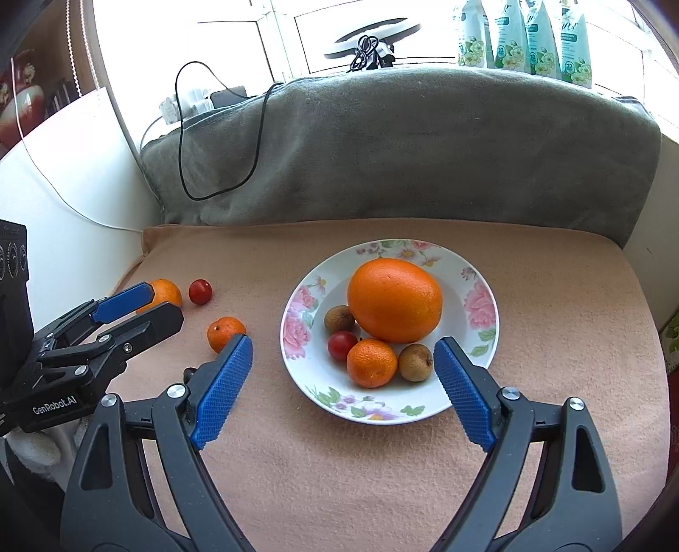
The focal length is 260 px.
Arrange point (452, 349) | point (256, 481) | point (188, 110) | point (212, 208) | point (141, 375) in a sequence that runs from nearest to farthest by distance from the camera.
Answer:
1. point (452, 349)
2. point (256, 481)
3. point (141, 375)
4. point (188, 110)
5. point (212, 208)

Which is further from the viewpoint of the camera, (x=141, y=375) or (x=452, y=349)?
(x=141, y=375)

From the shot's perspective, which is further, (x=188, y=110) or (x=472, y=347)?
(x=188, y=110)

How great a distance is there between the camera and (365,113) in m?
0.221

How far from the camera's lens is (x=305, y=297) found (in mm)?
239

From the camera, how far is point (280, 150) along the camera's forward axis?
0.280 metres

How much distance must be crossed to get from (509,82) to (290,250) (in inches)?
12.62

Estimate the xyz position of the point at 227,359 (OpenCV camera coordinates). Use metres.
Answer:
(-0.044, 0.035, 0.089)

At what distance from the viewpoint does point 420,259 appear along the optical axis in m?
0.245

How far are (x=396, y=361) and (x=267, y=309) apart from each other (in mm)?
153

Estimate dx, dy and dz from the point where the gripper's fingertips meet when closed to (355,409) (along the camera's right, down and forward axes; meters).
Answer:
(0.009, 0.057, 0.025)

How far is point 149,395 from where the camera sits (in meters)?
0.210

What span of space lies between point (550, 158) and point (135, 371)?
540mm

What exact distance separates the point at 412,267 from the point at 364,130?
0.480 feet

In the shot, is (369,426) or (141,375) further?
(141,375)

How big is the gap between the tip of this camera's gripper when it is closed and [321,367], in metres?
0.078

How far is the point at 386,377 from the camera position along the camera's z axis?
0.171 metres

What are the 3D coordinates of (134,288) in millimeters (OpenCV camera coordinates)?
(-162, 16, 158)

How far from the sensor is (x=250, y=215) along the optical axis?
34.9cm

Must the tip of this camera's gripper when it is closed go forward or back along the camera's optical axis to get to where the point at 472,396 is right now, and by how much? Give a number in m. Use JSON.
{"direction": "back", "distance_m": 0.059}

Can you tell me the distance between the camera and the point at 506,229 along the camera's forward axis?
0.856 feet

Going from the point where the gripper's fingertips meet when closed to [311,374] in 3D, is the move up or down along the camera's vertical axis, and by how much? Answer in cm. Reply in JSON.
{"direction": "down", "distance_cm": 4.3}

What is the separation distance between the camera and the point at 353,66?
0.271 m

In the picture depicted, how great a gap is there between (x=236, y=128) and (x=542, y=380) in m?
0.413

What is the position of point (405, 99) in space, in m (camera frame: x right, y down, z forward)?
(0.060, -0.157, 0.203)

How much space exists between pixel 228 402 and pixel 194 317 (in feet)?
0.830

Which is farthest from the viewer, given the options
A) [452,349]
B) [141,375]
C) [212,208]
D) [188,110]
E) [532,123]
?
[212,208]
